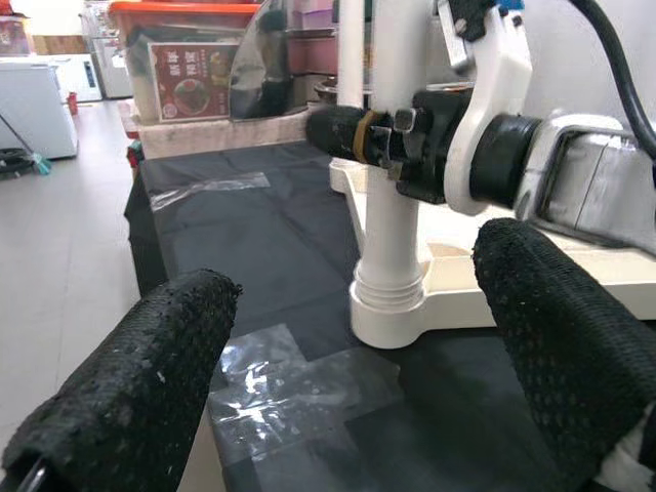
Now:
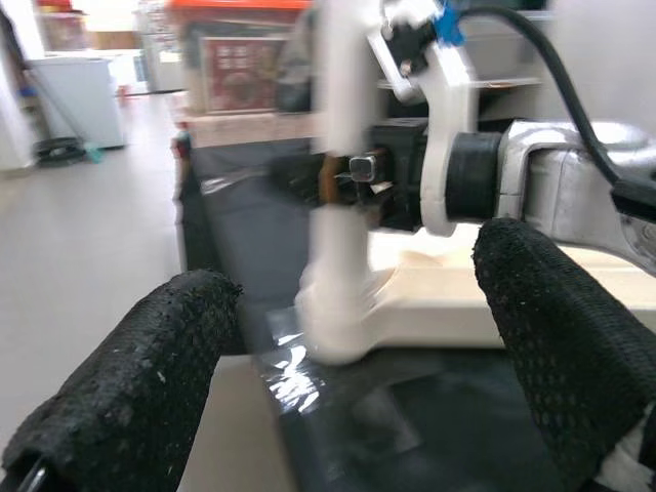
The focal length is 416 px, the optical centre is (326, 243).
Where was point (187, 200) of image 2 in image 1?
[133, 217]
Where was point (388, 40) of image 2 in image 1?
moved
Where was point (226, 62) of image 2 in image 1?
[176, 68]
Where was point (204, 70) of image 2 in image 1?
[153, 77]
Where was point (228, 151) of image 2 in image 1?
[179, 162]
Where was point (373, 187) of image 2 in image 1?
moved
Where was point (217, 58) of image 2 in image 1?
[167, 65]
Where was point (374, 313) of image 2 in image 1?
moved
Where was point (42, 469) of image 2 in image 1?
on the gripper
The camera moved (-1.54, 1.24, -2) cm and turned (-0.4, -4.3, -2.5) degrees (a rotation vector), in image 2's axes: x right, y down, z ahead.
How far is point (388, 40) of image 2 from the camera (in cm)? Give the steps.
Same point in image 1: it moved, so can't triangulate
Depth ≈ 20.5 cm
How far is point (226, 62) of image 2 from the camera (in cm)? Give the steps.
Same point in image 1: (176, 68)
Lens distortion: small
Corrected for the turn = (176, 68) rotated by (0.4, 4.3, 2.5) degrees = (218, 63)
Shift in x = 218 - 226 = -8 px, too small to triangulate
Depth ≈ 108.1 cm
